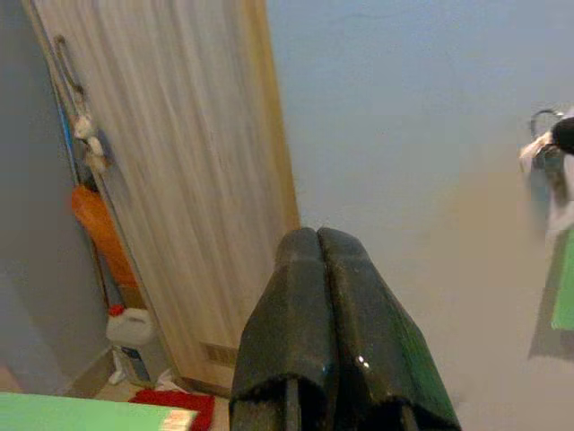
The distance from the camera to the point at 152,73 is 26.0 in.
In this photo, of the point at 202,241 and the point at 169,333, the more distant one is the point at 169,333.
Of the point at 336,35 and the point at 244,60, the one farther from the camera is the point at 244,60.
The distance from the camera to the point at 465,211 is 16.0 in.
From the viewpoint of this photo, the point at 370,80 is 15.3 in away.
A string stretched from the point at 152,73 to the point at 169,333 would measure 25.5 in.
